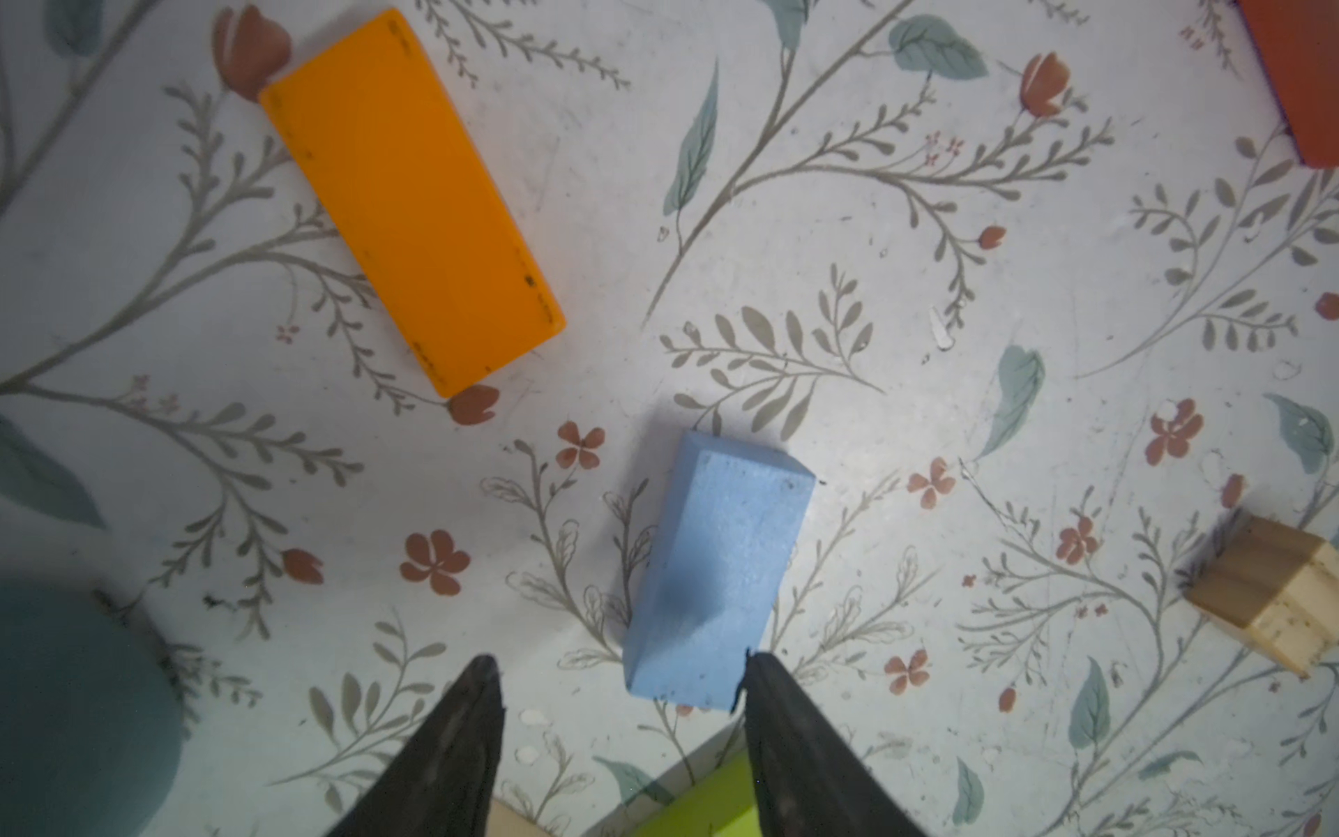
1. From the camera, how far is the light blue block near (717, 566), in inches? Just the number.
4.3
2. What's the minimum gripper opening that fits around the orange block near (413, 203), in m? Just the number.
0.029
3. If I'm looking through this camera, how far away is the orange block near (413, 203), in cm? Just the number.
8.6
